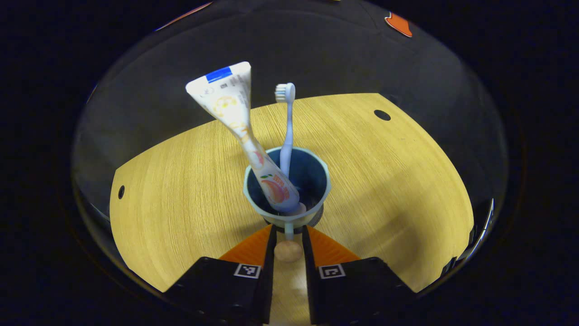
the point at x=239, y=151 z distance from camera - 30.9cm.
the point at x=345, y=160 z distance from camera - 28.7cm.
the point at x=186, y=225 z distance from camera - 20.6cm.
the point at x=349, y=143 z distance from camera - 31.4cm.
